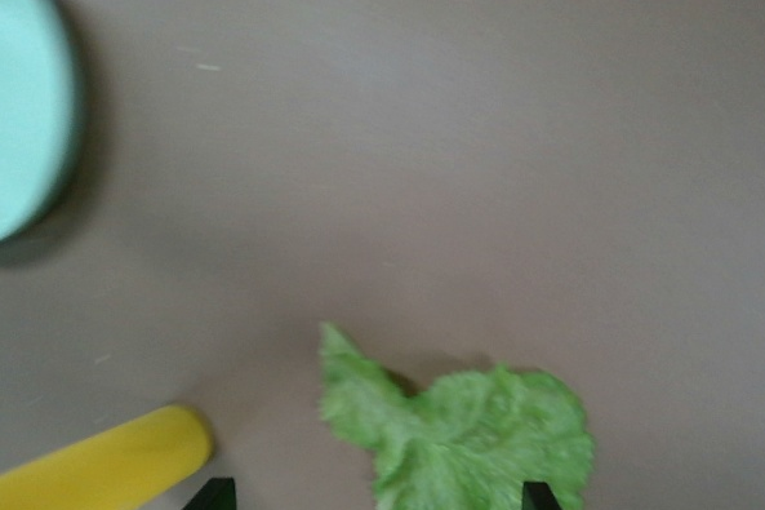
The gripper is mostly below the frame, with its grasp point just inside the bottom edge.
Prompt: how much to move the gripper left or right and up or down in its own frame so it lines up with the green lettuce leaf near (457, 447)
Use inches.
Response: right: 1.3 inches, down: 1.0 inches

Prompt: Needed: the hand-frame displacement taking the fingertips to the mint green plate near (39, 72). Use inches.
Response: left: 9.1 inches, up: 7.6 inches, forward: 7.2 inches

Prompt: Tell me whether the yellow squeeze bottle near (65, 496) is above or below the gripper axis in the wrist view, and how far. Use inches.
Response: down: 1.2 inches

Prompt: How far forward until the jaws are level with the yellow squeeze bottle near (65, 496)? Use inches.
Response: 2.3 inches

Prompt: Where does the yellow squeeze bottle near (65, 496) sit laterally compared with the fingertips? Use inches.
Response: left: 5.8 inches

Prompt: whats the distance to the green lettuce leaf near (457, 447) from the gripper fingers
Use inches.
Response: 4.3 inches

